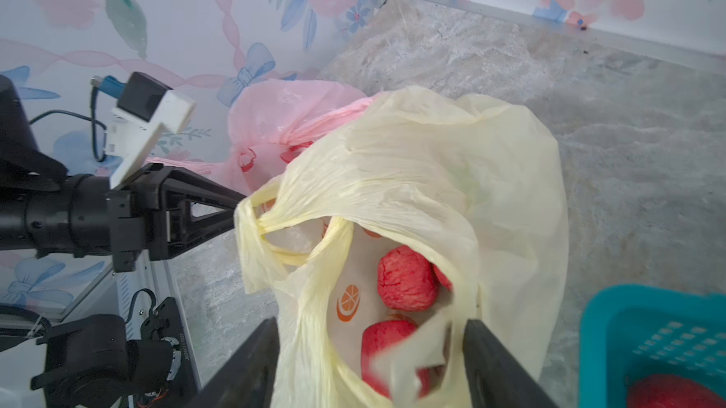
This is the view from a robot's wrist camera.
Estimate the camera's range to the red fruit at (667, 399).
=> 19.0 centimetres
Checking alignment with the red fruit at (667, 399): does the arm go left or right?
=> right
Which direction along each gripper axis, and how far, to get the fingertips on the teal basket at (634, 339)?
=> 19.8 centimetres right, 11.2 centimetres down, 7.8 centimetres forward
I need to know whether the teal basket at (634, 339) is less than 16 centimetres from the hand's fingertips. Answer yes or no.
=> no
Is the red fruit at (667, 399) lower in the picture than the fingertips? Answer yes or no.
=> yes
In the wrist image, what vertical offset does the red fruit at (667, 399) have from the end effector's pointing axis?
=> 12.4 centimetres down
